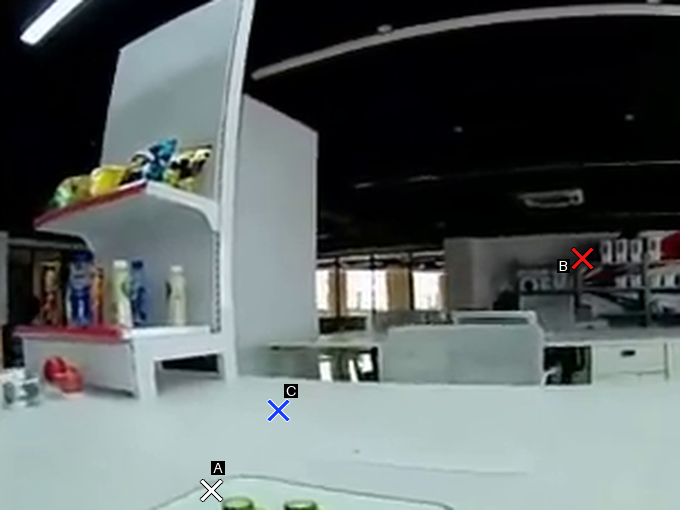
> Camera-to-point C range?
0.93 m
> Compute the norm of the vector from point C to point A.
0.46 m
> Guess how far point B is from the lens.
5.38 m
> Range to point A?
0.47 m
